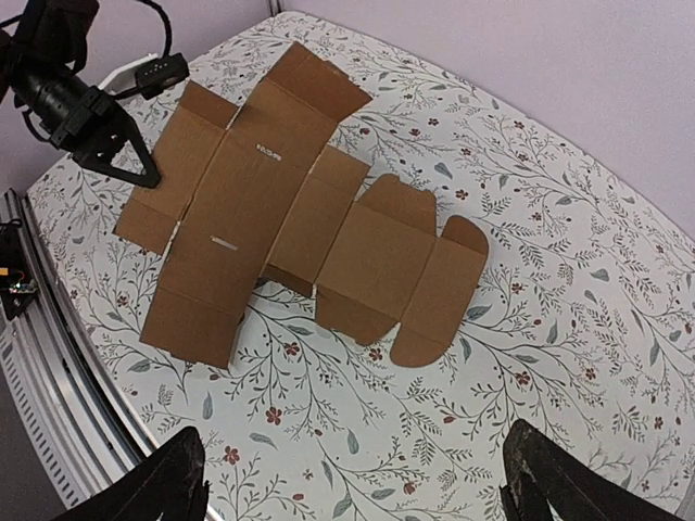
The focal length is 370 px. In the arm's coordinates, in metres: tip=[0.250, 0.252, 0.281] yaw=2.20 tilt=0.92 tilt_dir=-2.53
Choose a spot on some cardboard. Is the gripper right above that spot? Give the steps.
Cardboard: pixel (252, 201)
Where the gripper would land: (348, 443)
Gap right in the image ~ -0.091 m
Gap up in the image ~ 0.221 m
Image right, in the arm's axes = (cos(yaw), sin(yaw)) = (cos(2.20), sin(2.20)) = (-0.589, 0.808)
Image up, in the arm's axes = (-sin(yaw), cos(yaw)) = (-0.808, -0.589)
Move = gap right * image right + gap up * image up = -0.091 * (-0.589, 0.808) + 0.221 * (-0.808, -0.589) = (-0.125, -0.204) m
New position = tip + move = (0.250, 0.252) + (-0.125, -0.204) = (0.125, 0.048) m
Distance to move = sqrt((-0.125)**2 + (-0.204)**2) = 0.239 m
Lined up (within 0.02 m)? 0.239 >= 0.02, so no
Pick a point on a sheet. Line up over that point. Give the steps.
Sheet: pixel (572, 344)
Where the gripper would land: (348, 443)
Gap right in the image ~ 0.261 m
Gap up in the image ~ 0.083 m
Image right, in the arm's axes = (cos(yaw), sin(yaw)) = (cos(2.20), sin(2.20)) = (-0.589, 0.808)
Image up, in the arm's axes = (-sin(yaw), cos(yaw)) = (-0.808, -0.589)
Move = gap right * image right + gap up * image up = 0.261 * (-0.589, 0.808) + 0.083 * (-0.808, -0.589) = (-0.221, 0.162) m
New position = tip + move = (0.250, 0.252) + (-0.221, 0.162) = (0.029, 0.414) m
Distance to move = sqrt((-0.221)**2 + 0.162**2) = 0.274 m
Lined up to begin with (within 0.02 m)? 0.274 >= 0.02, so no
